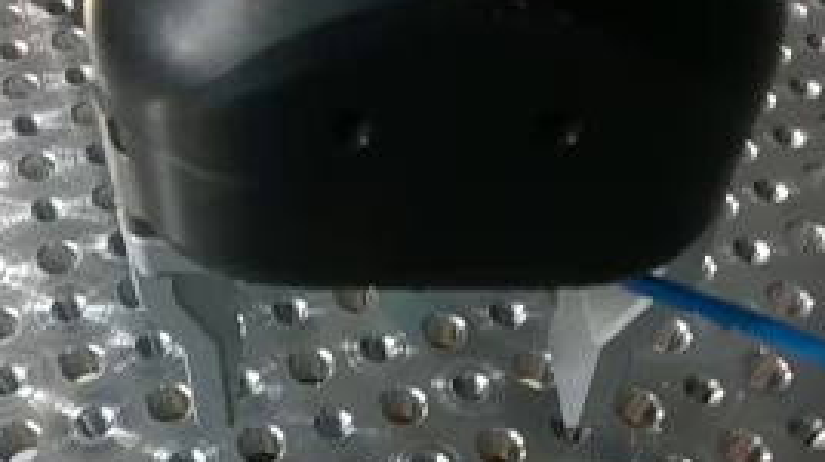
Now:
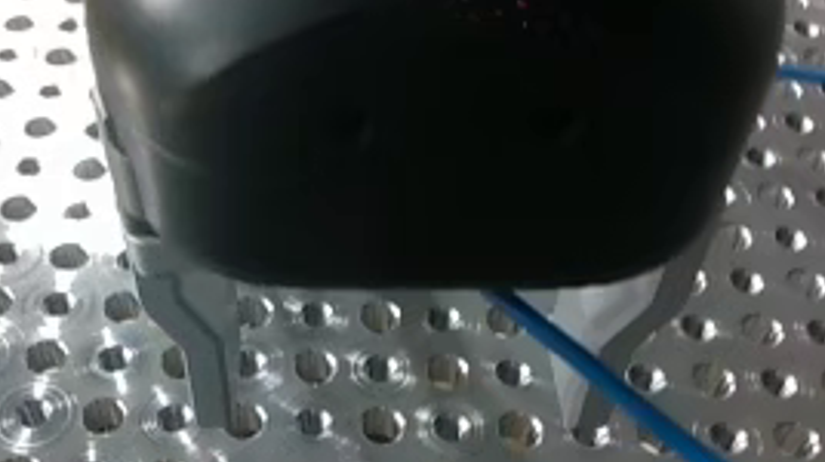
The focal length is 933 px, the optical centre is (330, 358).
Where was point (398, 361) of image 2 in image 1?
[394, 337]
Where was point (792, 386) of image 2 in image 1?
[763, 251]
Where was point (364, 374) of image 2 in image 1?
[361, 357]
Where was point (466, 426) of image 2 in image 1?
[484, 382]
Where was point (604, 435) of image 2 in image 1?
hidden
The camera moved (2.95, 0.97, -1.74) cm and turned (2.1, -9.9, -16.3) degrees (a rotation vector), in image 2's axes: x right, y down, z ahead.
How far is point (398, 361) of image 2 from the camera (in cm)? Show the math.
Match in image 1: (394, 337)
Lens distortion: small
With the camera's turn undone = (394, 337) rotated by (-2.1, 9.9, 16.3) degrees = (556, 413)
Parallax in x = 556 - 398 = 158 px
Pixels from centre = 556 - 330 = 226 px
Depth = (focal length × move right - pixels from centre × move ahead) / parallax = (933 × 2.95 - 226 × (-1.74)) / 158 = (2752.35 - (-393.24)) / 158 = 3145.59 / 158 = 19.9 cm
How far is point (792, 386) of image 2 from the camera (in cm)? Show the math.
Match in image 1: (763, 251)
Lens distortion: small
With the camera's turn undone = (763, 251) rotated by (-2.1, 9.9, 16.3) degrees = (985, 439)
Parallax in x = 985 - 792 = 193 px
Pixels from centre = 985 - 330 = 655 px
Depth = (focal length × move right - pixels from centre × move ahead) / parallax = (933 × 2.95 - 655 × (-1.74)) / 193 = (2752.35 - (-1139.7)) / 193 = 3892.05 / 193 = 20.2 cm
